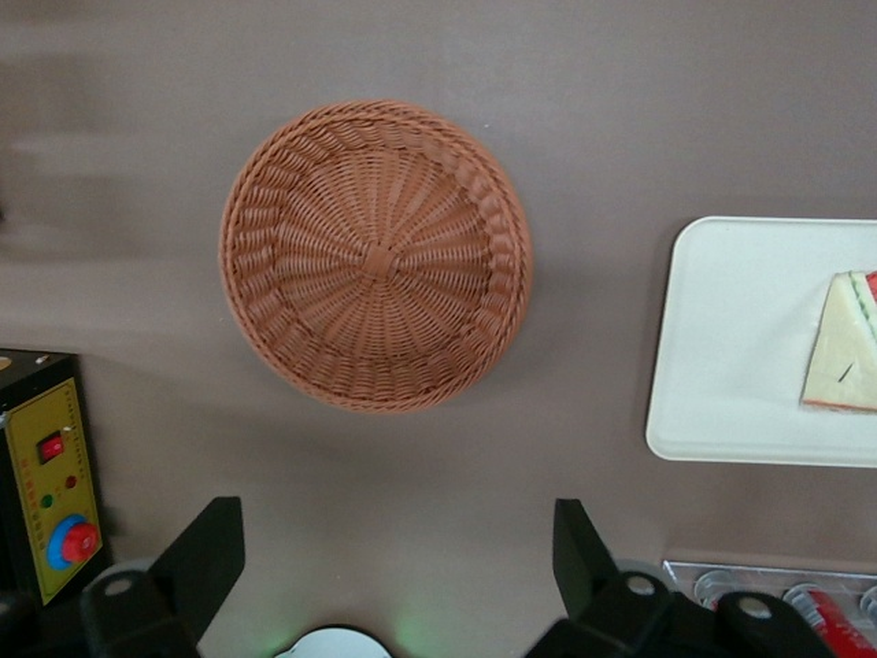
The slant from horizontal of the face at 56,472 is 90°.
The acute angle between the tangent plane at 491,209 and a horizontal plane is 65°.
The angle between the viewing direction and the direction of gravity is 17°.
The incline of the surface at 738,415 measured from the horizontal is 0°.
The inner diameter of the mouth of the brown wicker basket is 273 mm.
